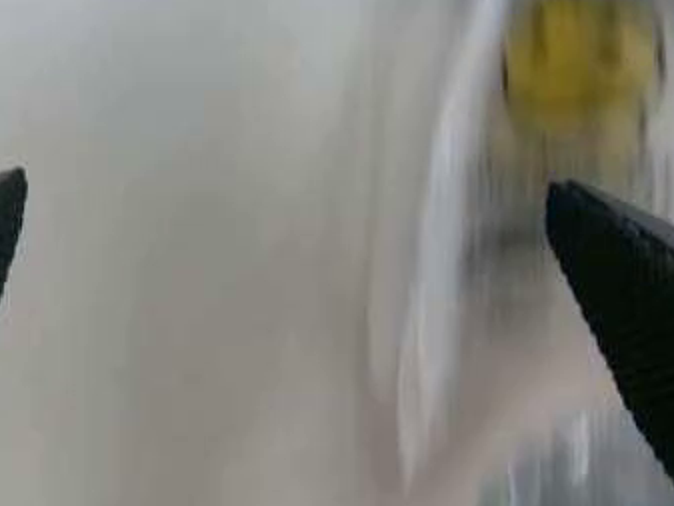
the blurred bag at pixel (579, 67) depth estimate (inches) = 19.7
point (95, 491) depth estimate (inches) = 20.7
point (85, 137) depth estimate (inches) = 17.4
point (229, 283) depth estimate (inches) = 19.7
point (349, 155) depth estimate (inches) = 19.5
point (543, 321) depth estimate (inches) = 22.2
